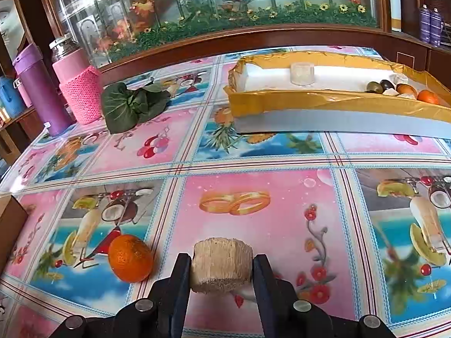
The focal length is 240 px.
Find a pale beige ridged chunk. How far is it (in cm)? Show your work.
Pixel: (222, 262)
Edge pixels: (191, 263), (251, 268)
Size in pixels = √((251 − 191)² + (268 − 263)²) = 60 px
Actual size ≈ 2.9 cm
Depth = focal length × actual size / size in pixels = 240 × 2.9 / 60 = 11.6 cm
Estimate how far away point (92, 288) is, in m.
0.152
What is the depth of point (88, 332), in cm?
6.4
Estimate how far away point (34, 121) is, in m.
1.195
